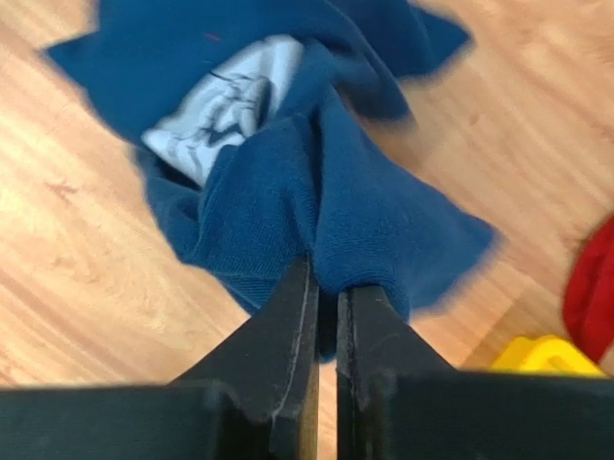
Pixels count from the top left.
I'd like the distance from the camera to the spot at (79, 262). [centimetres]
47.1 centimetres
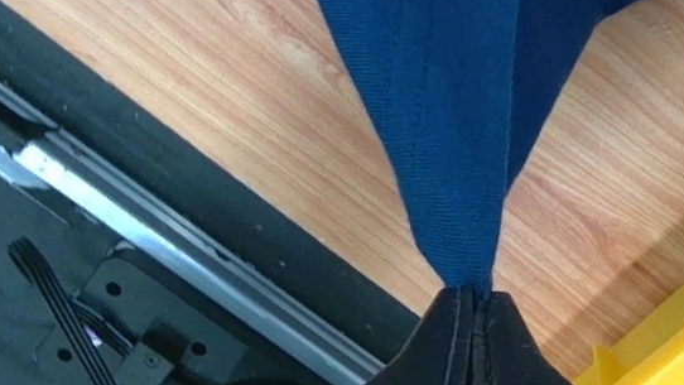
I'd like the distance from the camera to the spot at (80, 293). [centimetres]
34.7 centimetres
